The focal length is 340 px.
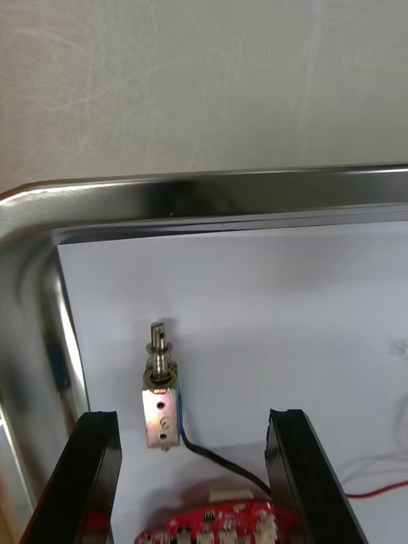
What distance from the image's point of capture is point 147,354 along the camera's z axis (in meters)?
0.134

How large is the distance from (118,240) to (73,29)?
6.5cm

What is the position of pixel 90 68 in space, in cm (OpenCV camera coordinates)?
(-3.2, -6.0, 10.2)

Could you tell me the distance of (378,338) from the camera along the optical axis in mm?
145

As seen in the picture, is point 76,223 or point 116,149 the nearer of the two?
point 76,223

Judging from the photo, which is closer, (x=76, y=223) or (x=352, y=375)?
(x=76, y=223)

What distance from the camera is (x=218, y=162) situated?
0.378 feet

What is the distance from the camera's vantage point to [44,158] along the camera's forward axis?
0.109 metres

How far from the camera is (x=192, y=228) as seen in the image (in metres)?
0.118

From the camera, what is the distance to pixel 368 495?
6.95 inches

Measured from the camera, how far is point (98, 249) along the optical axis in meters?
0.117

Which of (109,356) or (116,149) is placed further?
(109,356)

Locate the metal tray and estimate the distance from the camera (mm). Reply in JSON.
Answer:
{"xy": [212, 192], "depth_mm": 88}

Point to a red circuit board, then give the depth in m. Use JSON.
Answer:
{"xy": [212, 520], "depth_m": 0.149}

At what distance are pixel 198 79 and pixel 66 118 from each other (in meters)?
0.044

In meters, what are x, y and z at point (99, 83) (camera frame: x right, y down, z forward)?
(-0.030, -0.056, 0.104)

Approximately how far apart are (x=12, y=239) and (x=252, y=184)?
6.5 centimetres

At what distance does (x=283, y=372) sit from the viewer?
5.69 inches

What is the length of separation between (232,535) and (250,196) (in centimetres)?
16.0
